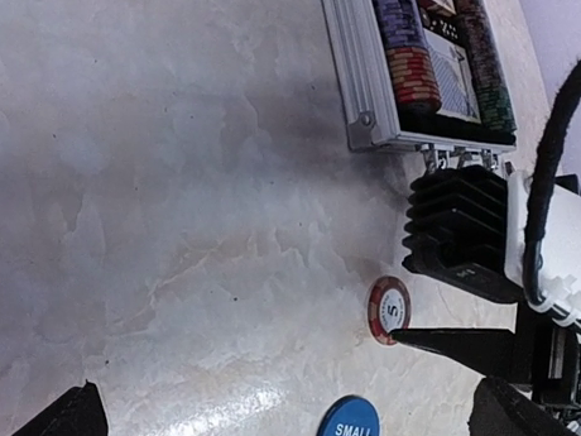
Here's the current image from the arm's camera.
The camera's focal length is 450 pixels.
Question: my fingertips and the red poker chip: how far apart?
A) 11.8 inches
B) 6.5 inches
C) 21.6 inches
Answer: B

